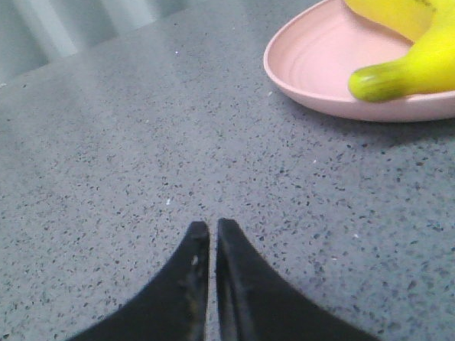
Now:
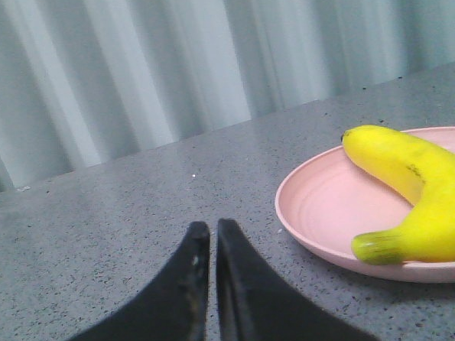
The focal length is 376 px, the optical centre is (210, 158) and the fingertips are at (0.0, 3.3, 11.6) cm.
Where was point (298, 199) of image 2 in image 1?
[289, 58]
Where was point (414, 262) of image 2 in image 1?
[420, 95]
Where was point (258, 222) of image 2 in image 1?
[247, 88]
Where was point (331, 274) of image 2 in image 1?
[325, 127]
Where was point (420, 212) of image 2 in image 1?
[430, 38]
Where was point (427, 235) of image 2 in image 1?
[438, 61]
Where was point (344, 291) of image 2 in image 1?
[338, 141]
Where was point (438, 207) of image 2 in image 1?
[452, 30]
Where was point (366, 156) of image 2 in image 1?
out of view
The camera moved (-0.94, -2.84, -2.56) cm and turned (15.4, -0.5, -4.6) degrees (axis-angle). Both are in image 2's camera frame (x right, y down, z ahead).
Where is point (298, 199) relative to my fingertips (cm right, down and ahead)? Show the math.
Same point in image 1: (289, 58)
Lens distortion: small
Without the rotation = (289, 58) rotated by (-15.4, 0.5, 4.6) degrees = (293, 168)
Disparity in y = 168 - 199 = -31 px
Pixels from centre = 168 - 158 = 10 px
Depth = (focal length · move down - pixels from centre · move ahead) / disparity = (376 · (-2.84) - 10 · (-2.56)) / (-31) = (-1067.84 - (-25.6)) / (-31) = -1042.24 / (-31) = 33.6 cm
Right of the camera = (x - centre x) · depth / focal length = (298 - 210) · 33.6 / 376 = 7.9 cm
Down from the camera = (y - centre y) · depth / focal length = (199 - 158) · 33.6 / 376 = 3.7 cm
From the fingertips = (right, down, depth) - fingertips = (7.9, 3.7, 33.6) - (0.0, 3.3, 11.6) = (7.9, 0.4, 22.0) cm
If I closed now, would that point be between the fingertips? no
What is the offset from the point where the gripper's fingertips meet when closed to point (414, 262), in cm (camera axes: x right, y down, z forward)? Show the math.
Same point in image 1: (420, 95)
Lens distortion: small
Without the rotation = (420, 95) rotated by (-15.4, 0.5, 4.6) degrees = (424, 214)
Disparity in y = 214 - 262 = -48 px
Pixels from centre = 214 - 158 = 56 px
Depth = (focal length · move down - pixels from centre · move ahead) / disparity = (376 · (-2.84) - 56 · (-2.56)) / (-48) = (-1067.84 - (-143.36)) / (-48) = -924.48 / (-48) = 19.3 cm
Right of the camera ≈ 10.3 cm
Down from the camera ≈ 5.3 cm
From the fingertips = (right, down, depth) - fingertips = (10.3, 5.3, 19.3) - (0.0, 3.3, 11.6) = (10.3, 2.0, 7.7) cm
If I closed now, would that point be between the fingertips? no
